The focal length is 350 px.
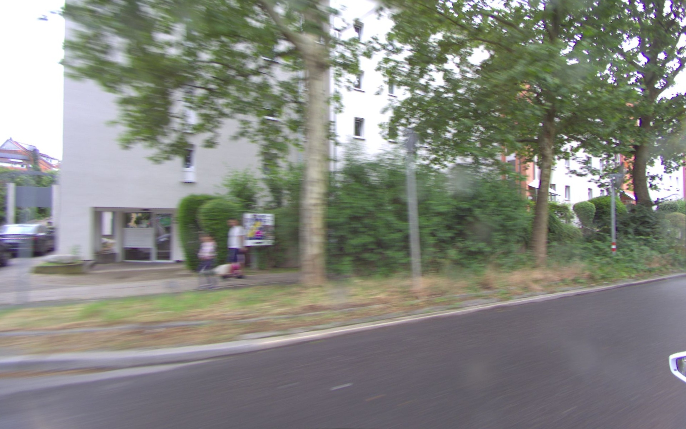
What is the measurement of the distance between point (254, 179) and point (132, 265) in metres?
5.85

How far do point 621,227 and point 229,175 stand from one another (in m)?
15.6

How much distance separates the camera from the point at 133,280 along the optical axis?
925 cm

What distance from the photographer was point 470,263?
28.4 feet

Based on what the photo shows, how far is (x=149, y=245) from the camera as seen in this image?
53.7 ft

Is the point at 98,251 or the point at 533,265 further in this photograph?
the point at 98,251

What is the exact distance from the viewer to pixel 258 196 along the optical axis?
52.5 feet

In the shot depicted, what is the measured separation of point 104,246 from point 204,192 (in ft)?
35.1

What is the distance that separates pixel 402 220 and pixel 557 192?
26618 millimetres

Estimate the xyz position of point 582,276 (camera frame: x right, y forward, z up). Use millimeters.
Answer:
(5688, 8451, -1376)

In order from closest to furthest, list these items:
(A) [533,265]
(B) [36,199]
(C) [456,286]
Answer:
(C) [456,286] → (A) [533,265] → (B) [36,199]

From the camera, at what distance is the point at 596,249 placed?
11143 millimetres

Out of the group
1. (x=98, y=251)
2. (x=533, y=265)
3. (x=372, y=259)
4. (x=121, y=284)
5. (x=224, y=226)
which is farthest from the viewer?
(x=98, y=251)

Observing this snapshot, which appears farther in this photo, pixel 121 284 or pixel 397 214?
pixel 121 284

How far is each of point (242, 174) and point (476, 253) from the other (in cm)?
863

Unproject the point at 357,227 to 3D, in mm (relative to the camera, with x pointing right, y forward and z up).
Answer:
(233, 7119, -203)

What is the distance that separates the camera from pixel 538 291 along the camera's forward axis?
7.20 m

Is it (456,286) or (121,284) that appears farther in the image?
(121,284)

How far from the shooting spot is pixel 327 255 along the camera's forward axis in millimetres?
7114

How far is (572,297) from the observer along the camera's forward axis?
720cm

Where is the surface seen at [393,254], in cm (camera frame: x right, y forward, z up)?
(102, 744, -76)

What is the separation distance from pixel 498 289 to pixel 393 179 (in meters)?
2.98

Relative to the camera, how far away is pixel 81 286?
8541 mm
